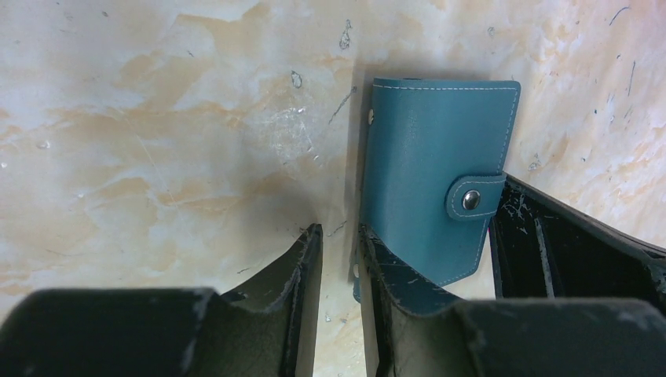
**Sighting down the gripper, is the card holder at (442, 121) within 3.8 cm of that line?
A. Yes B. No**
B. No

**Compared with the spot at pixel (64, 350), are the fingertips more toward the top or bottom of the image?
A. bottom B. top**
B. top

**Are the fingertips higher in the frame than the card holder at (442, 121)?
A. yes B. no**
B. no

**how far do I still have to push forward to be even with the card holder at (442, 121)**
0.027 m.

